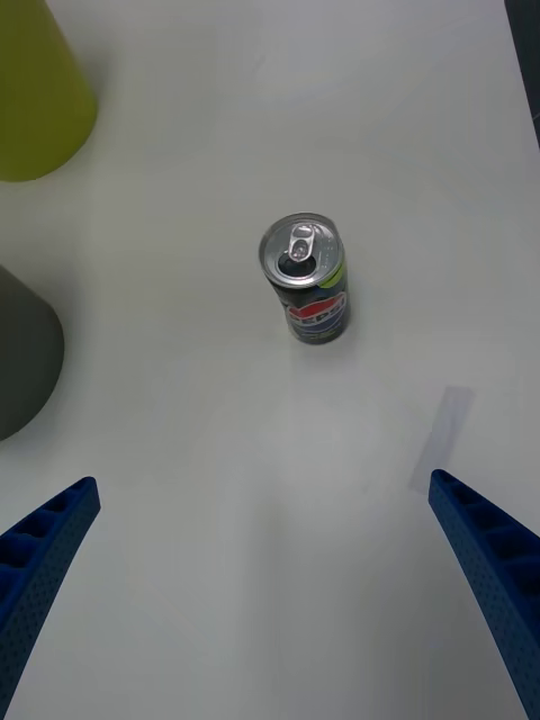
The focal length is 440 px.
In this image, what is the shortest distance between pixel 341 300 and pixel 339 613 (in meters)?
0.210

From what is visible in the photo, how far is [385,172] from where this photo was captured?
388 millimetres

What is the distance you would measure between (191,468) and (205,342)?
105 millimetres

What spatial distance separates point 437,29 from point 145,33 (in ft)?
1.066

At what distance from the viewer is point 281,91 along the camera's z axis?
441mm

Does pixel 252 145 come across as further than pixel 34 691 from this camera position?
Yes

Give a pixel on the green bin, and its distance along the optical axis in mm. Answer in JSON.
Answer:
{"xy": [37, 95], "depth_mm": 414}

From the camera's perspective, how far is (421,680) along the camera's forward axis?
0.895 ft

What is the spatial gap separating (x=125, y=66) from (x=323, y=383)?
440 mm

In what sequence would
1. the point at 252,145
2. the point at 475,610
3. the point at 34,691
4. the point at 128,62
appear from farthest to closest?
the point at 128,62 > the point at 252,145 > the point at 34,691 > the point at 475,610

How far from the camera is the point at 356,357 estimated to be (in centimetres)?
34.4

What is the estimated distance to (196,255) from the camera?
15.92 inches

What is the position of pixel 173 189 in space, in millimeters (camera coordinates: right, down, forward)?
(-93, -170, 433)

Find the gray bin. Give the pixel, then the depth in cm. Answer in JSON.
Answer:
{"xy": [23, 350], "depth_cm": 35.1}

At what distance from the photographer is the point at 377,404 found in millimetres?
330

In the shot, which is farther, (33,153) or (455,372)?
(33,153)

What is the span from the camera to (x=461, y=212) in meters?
0.361

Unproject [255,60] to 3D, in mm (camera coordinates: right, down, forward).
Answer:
(-13, -318, 461)

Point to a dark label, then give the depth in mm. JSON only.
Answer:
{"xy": [316, 311], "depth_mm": 293}

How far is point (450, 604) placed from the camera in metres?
0.281
